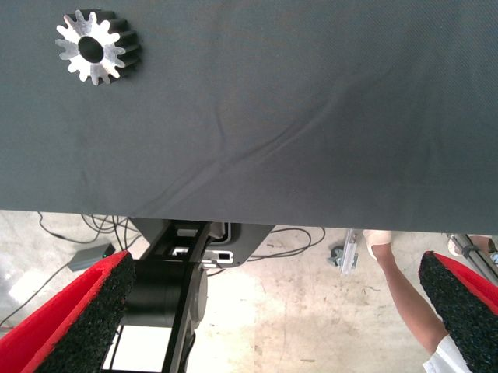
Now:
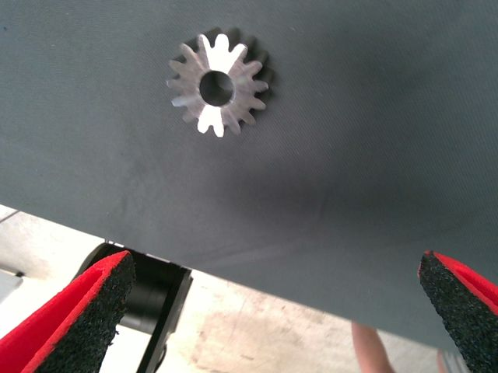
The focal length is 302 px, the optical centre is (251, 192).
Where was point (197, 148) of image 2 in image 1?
[112, 107]
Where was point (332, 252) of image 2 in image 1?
[247, 163]
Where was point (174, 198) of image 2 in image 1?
[115, 156]
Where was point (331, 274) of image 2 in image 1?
[257, 183]
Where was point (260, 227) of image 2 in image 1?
[185, 159]
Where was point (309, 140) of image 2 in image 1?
[183, 73]
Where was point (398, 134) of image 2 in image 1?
[239, 46]
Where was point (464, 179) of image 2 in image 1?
[305, 63]
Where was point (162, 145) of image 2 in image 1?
[89, 115]
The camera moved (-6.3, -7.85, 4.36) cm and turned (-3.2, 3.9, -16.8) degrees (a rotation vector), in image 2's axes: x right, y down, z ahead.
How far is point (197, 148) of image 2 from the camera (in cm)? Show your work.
Match in image 1: (112, 107)
Lens distortion: small
Without the rotation = (112, 107) rotated by (3.2, -3.9, 16.8) degrees = (118, 44)
Disparity in y = 44 − 148 = -104 px
Pixels from centre = 44 − 192 = -148 px
Depth = (focal length × move down − pixels from centre × move ahead) ÷ disparity = (302 × (-7.85) − (-148) × 4.36) ÷ (-104) = (-2370.7 − (-645.28)) ÷ (-104) = -1725.42 ÷ (-104) = 16.6 cm
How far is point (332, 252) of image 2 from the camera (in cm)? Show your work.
Match in image 1: (247, 163)
Lens distortion: small
Without the rotation = (247, 163) rotated by (3.2, -3.9, 16.8) degrees = (238, 143)
Disparity in y = 143 − 252 = -109 px
Pixels from centre = 143 − 192 = -49 px
Depth = (focal length × move down − pixels from centre × move ahead) ÷ disparity = (302 × (-7.85) − (-49) × 4.36) ÷ (-109) = (-2370.7 − (-213.64)) ÷ (-109) = -2157.06 ÷ (-109) = 19.8 cm
